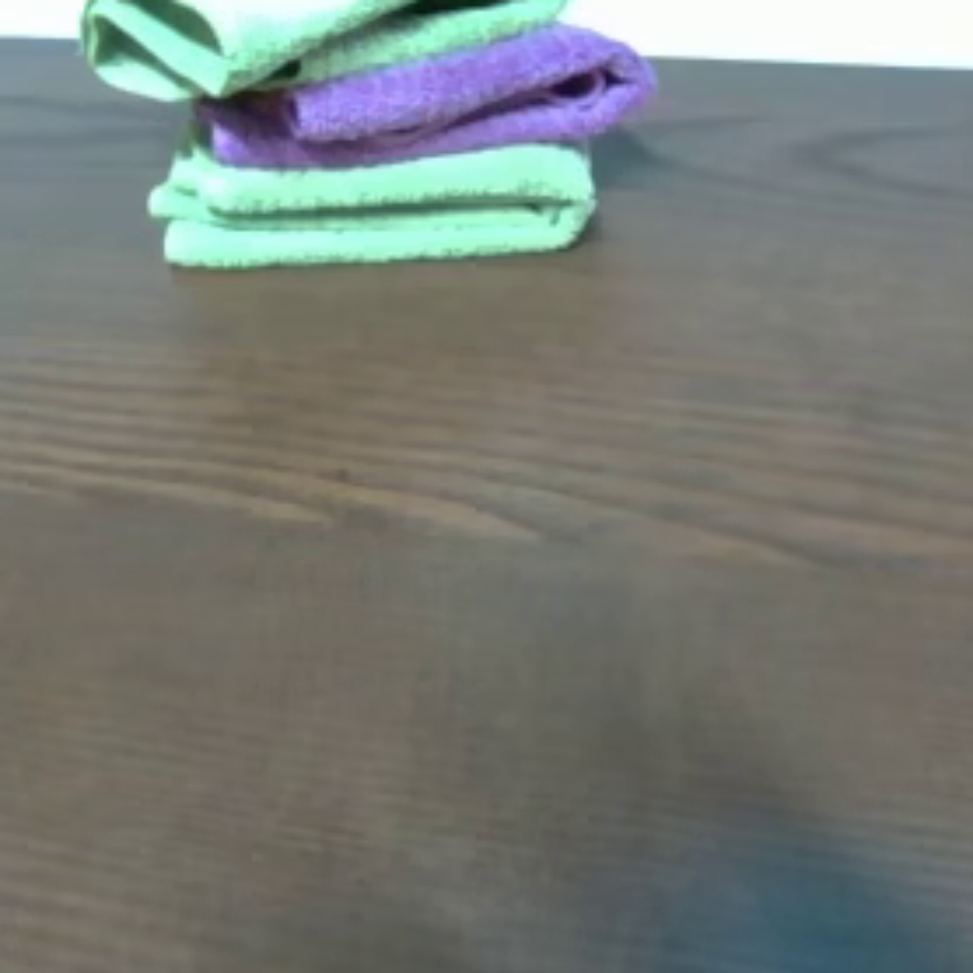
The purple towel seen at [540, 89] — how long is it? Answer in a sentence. Tip to tip, the purple towel seen at [540, 89] measures about 6.2 inches.
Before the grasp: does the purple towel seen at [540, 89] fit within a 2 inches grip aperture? Yes
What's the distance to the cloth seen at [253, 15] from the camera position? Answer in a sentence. The cloth seen at [253, 15] lies at roughly 13.9 inches from the camera.
